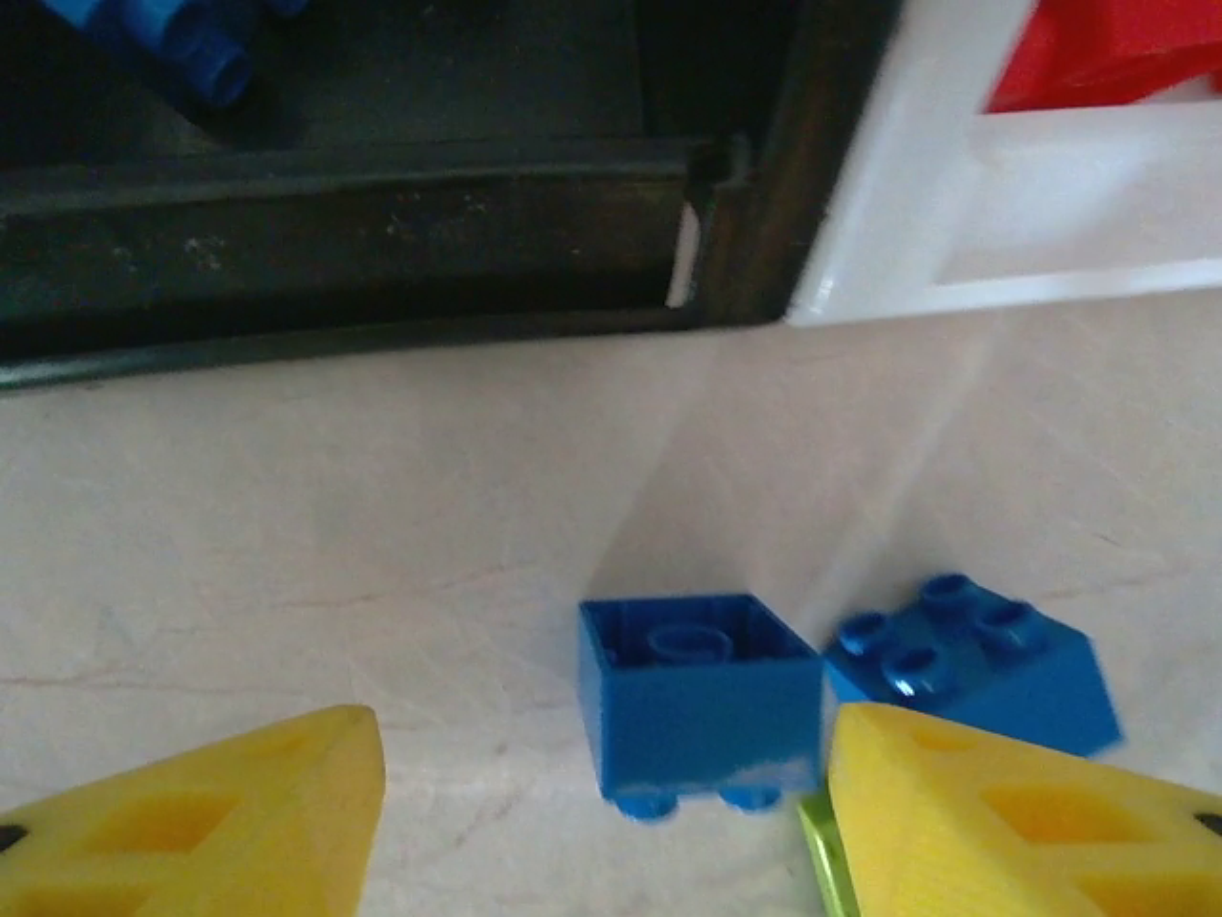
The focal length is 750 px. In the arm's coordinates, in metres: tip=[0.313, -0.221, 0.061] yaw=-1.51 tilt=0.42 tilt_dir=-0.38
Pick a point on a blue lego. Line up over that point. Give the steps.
Blue lego: pixel (701, 692)
Where the gripper would land: (595, 720)
Gap right in the picture: about 0.014 m
Gap up in the picture: about 0.003 m
Picture right, in the arm's axes = (cos(yaw), sin(yaw)) = (cos(-1.51), sin(-1.51)) = (0.061, -0.998)
Picture up, in the arm's axes = (-sin(yaw), cos(yaw)) = (0.998, 0.061)
Move = gap right * picture right + gap up * picture up = 0.014 * (0.061, -0.998) + 0.003 * (0.998, 0.061) = (0.004, -0.014) m
New position = tip + move = (0.313, -0.221) + (0.004, -0.014) = (0.317, -0.235) m
Distance to move = sqrt(0.004^2 + (-0.014)^2) = 0.015 m
Lined up to begin with (within 0.02 m)? 0.015 < 0.02, so yes
